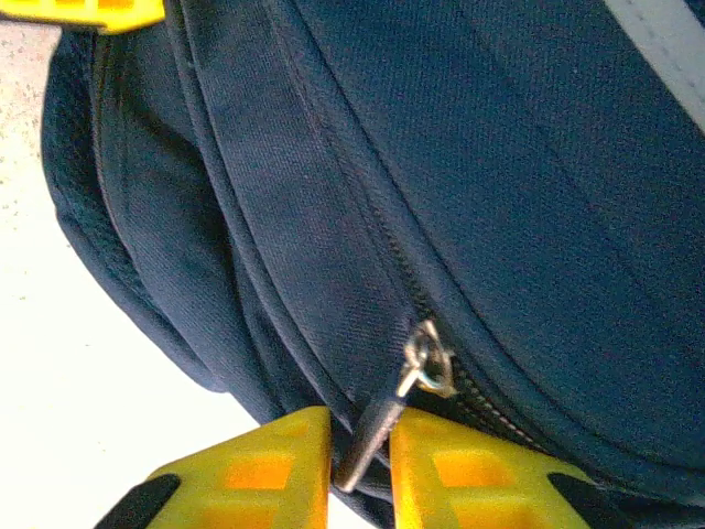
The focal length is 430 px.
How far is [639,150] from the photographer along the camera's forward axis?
0.242 ft

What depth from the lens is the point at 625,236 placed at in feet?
0.243

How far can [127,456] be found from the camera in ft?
0.619

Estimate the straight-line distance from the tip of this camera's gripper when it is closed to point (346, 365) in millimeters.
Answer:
14

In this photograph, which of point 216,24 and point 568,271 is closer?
point 568,271

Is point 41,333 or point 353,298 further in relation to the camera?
point 41,333

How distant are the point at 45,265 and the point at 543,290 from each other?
0.235m

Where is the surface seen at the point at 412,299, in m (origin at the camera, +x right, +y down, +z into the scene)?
(0.011, 0.006, 0.081)

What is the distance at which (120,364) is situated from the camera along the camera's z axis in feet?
0.649

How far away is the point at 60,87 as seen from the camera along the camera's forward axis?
14.7 cm

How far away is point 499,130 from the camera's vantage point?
0.077 m

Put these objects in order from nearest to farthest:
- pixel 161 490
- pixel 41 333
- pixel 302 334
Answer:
pixel 161 490, pixel 302 334, pixel 41 333

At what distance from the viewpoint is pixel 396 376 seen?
81mm

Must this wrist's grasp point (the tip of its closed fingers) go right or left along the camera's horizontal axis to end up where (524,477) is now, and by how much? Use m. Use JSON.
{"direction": "right", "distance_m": 0.023}

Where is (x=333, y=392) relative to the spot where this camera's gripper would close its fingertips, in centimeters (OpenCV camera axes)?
(-0.6, -0.7, 0.3)

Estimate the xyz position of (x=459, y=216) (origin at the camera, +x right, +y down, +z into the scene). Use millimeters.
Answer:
(18, -9, 75)

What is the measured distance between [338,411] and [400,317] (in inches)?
1.05

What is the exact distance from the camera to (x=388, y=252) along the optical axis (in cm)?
8.3

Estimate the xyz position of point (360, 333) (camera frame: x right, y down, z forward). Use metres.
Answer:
(0.001, 0.014, 0.092)

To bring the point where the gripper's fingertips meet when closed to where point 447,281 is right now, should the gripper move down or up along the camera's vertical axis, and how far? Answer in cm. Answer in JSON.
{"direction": "up", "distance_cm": 3.2}

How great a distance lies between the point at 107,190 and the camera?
13.3 centimetres

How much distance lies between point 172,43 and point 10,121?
0.184 meters

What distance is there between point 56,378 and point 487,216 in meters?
0.216

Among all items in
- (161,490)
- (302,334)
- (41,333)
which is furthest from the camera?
(41,333)

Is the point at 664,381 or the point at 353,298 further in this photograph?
the point at 353,298

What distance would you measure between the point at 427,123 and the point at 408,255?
0.024 metres
